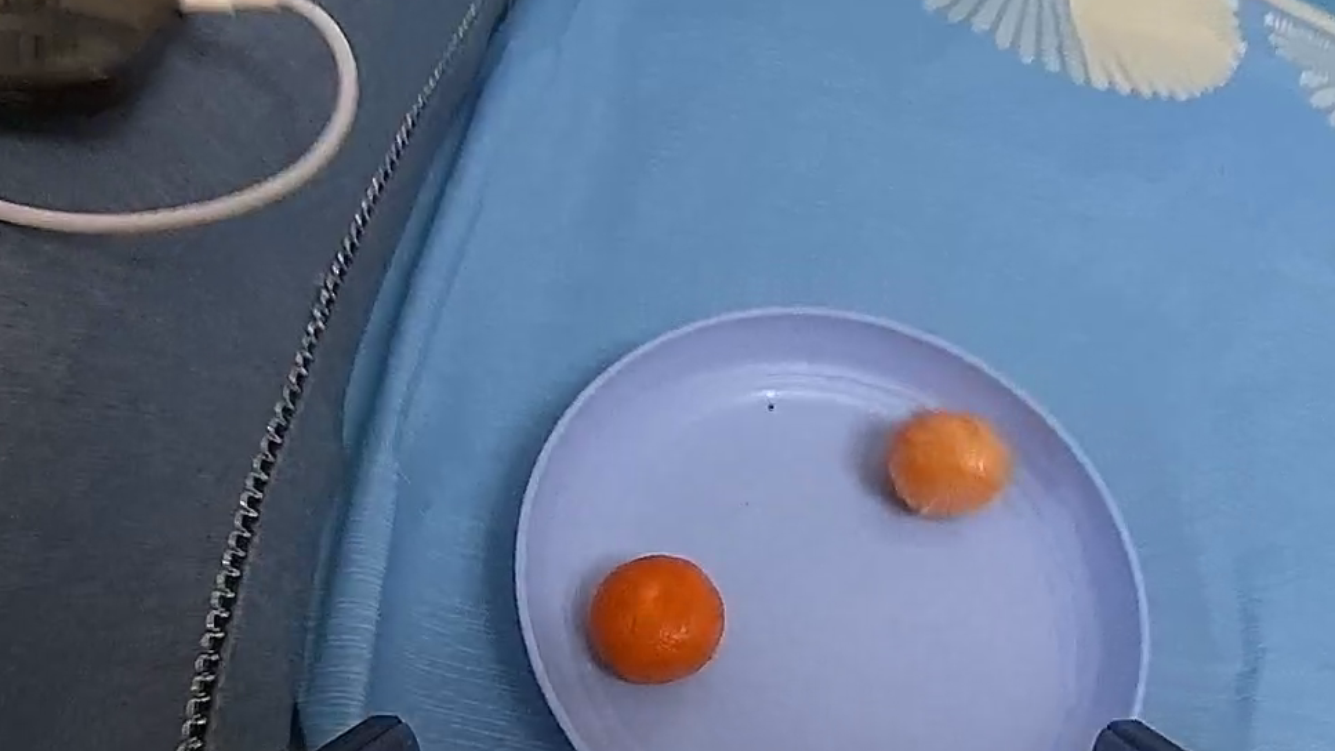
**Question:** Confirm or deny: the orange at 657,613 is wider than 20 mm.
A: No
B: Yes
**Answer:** B

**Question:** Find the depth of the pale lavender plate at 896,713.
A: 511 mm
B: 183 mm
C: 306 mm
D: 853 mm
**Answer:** C

